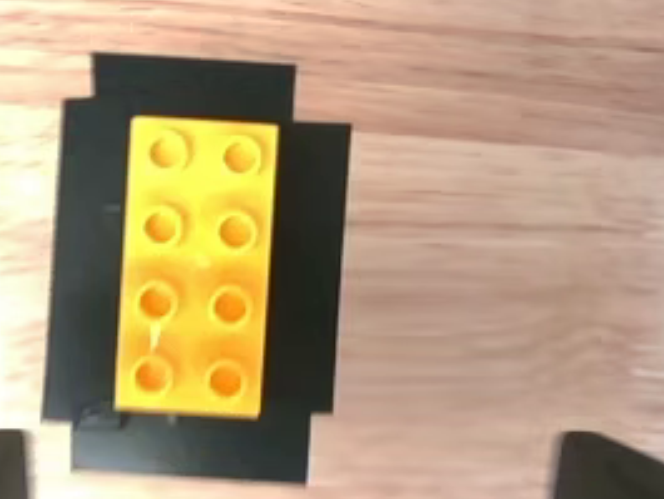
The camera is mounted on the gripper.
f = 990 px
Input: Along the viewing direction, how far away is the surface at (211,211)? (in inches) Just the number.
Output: 8.6
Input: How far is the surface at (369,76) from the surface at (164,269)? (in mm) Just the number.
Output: 70
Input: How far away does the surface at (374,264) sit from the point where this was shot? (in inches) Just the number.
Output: 9.6
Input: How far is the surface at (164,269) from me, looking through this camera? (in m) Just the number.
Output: 0.217
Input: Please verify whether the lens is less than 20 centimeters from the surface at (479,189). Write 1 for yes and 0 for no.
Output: 0
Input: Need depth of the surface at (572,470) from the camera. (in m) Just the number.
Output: 0.107
